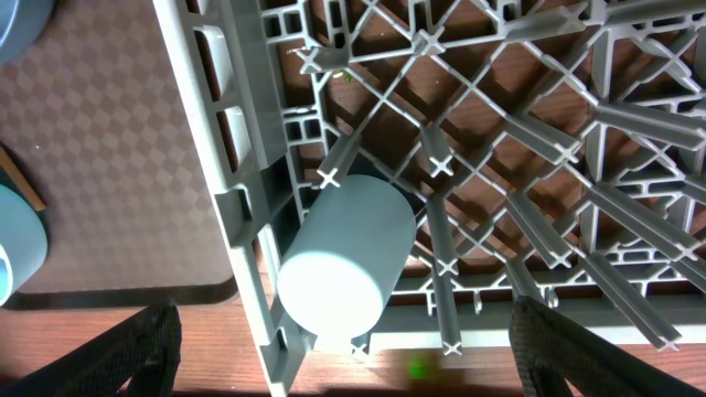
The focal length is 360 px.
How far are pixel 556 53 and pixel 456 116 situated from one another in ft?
0.22

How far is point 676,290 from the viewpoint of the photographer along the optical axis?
0.851ft

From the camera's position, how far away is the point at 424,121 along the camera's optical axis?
0.24 m

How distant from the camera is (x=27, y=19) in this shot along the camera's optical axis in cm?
23.5

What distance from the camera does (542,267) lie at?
26.9cm

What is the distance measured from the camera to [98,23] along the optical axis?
251 mm

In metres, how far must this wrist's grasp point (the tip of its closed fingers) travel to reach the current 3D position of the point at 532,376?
0.05

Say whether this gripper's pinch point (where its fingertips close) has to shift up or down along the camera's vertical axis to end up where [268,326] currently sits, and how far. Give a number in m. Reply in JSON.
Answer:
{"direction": "down", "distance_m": 0.039}

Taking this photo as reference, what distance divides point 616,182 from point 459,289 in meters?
0.13

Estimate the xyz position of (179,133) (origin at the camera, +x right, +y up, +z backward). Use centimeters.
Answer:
(-13.1, 4.8, -27.3)

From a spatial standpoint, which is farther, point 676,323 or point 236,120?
point 676,323

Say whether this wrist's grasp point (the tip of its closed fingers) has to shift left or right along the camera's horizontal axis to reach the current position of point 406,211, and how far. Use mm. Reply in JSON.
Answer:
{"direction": "right", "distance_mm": 37}

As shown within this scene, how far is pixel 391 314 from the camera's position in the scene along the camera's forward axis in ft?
0.97

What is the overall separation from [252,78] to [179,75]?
58 mm

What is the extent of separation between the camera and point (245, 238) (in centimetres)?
18.8

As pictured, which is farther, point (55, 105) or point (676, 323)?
point (55, 105)

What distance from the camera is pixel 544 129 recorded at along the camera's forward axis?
8.29 inches

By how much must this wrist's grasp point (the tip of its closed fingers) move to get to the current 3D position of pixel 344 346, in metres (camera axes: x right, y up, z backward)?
(-0.004, -0.103, -0.234)

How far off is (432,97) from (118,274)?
1.045 ft

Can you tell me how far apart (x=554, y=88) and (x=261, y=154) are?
0.579 feet

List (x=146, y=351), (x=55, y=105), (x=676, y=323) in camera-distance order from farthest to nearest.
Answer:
(x=55, y=105) > (x=676, y=323) > (x=146, y=351)

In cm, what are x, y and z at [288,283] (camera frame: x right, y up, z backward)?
(-3.1, -4.4, -18.2)

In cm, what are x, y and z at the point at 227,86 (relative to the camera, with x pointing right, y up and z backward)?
(-6.4, 5.8, -18.6)

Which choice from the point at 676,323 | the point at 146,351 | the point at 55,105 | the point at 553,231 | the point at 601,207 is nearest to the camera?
the point at 146,351

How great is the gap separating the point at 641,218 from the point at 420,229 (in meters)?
0.13

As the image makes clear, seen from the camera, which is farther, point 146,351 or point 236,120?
point 236,120

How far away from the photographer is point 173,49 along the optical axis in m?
0.15
